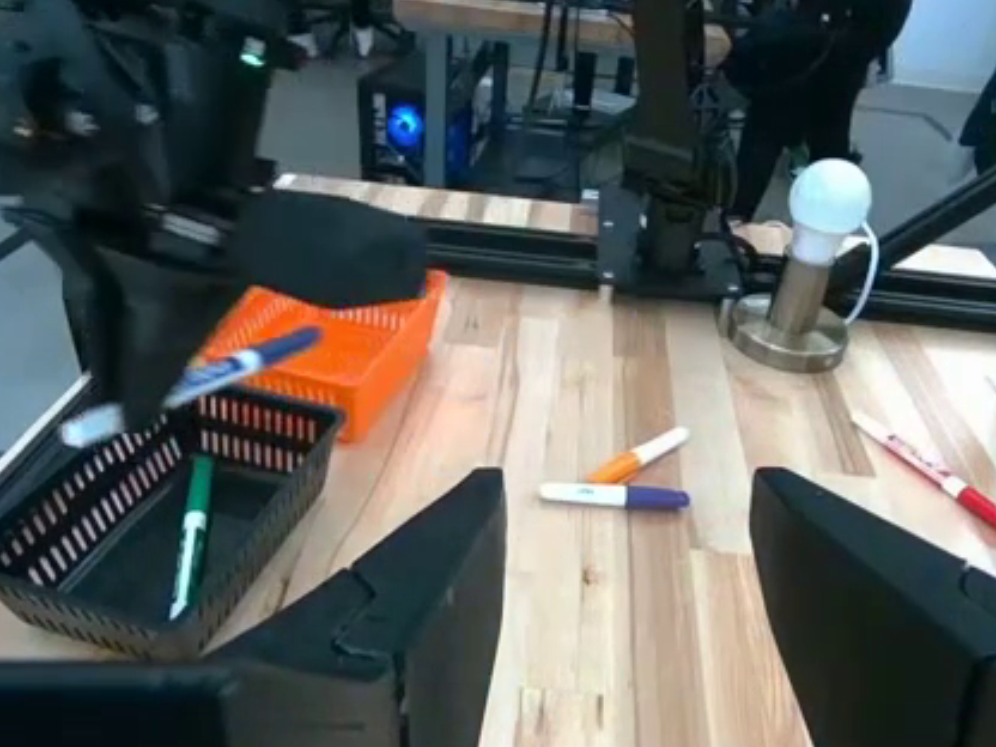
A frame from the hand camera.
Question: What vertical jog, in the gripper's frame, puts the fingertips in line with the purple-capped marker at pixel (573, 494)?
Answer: Down: 169 millimeters.

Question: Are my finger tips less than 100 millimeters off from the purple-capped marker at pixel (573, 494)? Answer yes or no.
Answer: No.

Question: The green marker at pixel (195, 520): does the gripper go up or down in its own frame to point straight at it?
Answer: Down.

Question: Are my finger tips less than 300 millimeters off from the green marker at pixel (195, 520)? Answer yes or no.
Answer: No.

